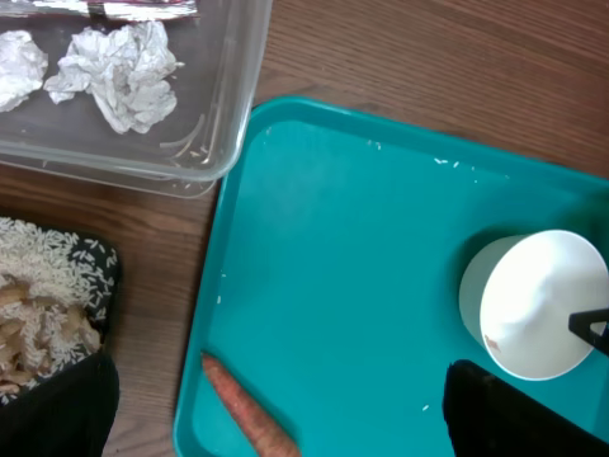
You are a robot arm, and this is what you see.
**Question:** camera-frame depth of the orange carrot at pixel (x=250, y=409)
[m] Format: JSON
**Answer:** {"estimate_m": 0.307}

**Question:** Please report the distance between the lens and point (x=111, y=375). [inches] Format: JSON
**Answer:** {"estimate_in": 3.6}

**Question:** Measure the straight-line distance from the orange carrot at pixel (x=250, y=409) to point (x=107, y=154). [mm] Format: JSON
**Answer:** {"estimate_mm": 212}

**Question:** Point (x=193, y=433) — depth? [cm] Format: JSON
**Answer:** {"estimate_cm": 31.6}

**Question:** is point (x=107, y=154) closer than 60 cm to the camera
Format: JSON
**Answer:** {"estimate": true}

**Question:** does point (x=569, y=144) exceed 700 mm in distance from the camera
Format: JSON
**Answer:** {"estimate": false}

